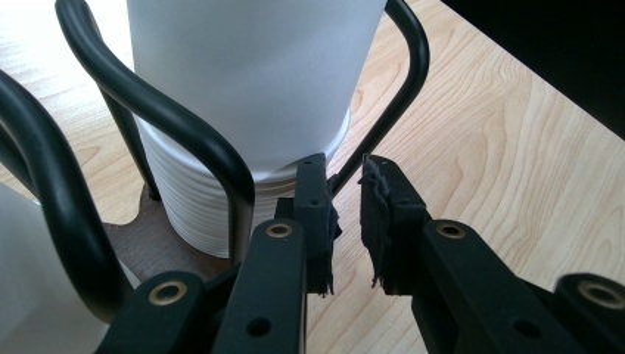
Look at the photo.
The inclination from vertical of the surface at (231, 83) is 10°.
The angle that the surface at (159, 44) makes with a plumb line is 6°.
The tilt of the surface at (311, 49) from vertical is 11°.
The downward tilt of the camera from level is 56°.
